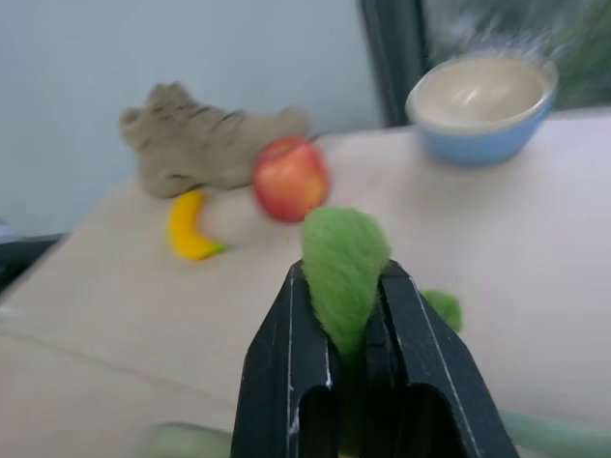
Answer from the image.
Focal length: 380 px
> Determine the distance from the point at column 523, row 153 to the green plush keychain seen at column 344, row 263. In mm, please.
approximately 361 millimetres
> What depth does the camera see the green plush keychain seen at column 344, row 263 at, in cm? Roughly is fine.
approximately 7 centimetres
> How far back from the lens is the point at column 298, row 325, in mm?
approximately 62 millimetres
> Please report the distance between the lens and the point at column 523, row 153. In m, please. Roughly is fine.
approximately 0.36 metres
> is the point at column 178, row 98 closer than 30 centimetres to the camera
no
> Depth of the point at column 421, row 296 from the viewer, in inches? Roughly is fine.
approximately 3 inches
